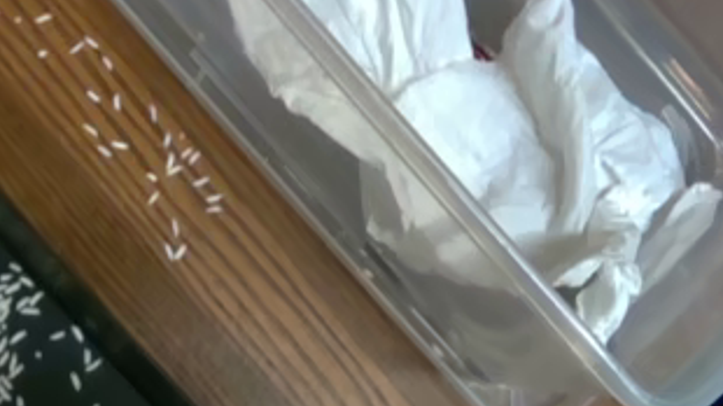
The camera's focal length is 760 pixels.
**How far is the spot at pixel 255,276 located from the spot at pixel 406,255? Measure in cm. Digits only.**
6.1

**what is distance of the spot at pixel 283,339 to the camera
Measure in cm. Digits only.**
29.8

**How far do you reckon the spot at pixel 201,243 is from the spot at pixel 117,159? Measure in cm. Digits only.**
4.7

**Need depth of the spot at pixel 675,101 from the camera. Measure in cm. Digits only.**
37.8

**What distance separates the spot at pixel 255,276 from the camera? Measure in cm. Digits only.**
30.1

